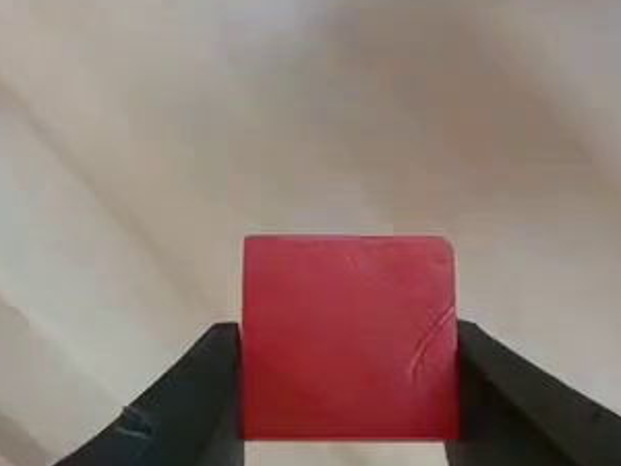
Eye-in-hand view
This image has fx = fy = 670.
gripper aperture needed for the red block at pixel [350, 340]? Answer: about 2.9 cm
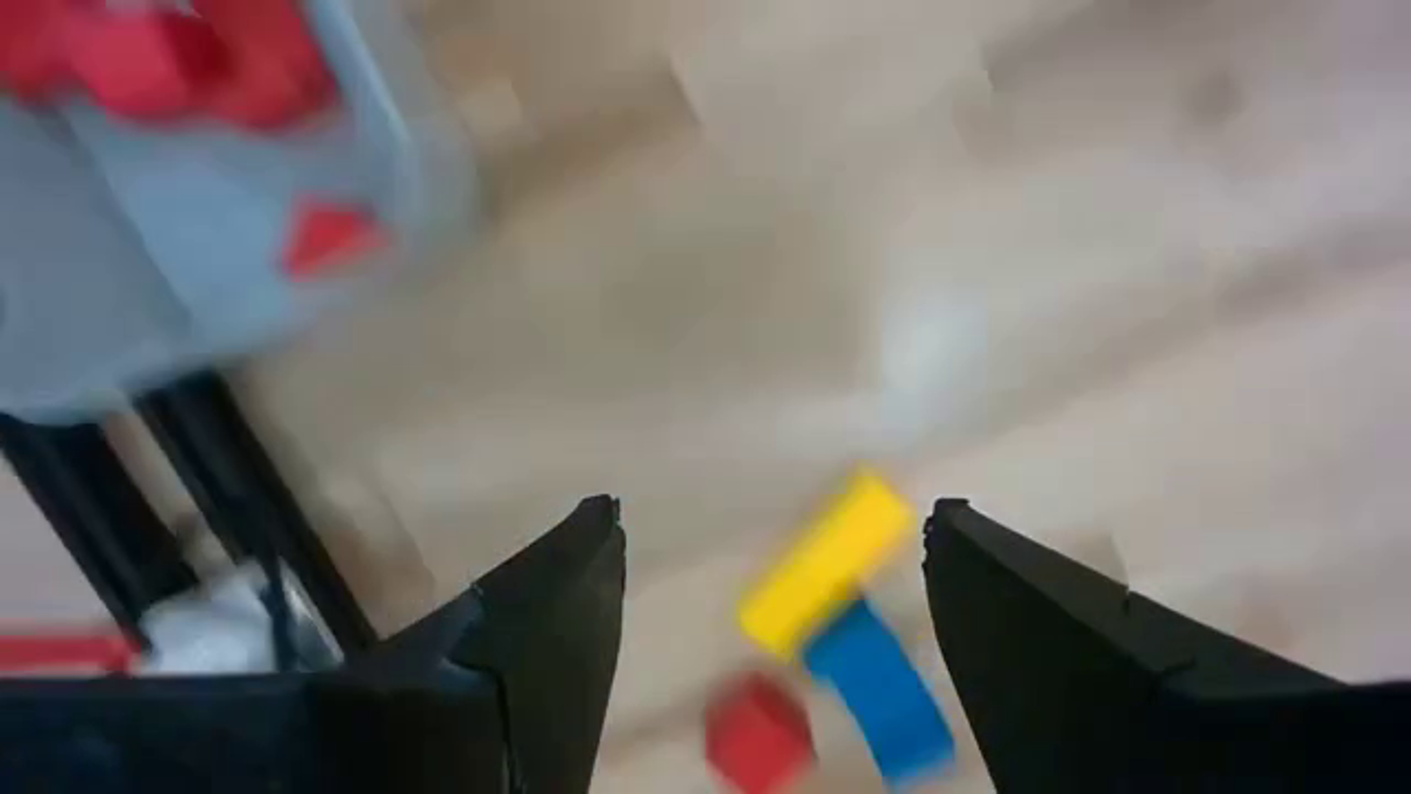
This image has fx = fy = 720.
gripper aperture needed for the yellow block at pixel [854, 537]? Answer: about 2.8 cm
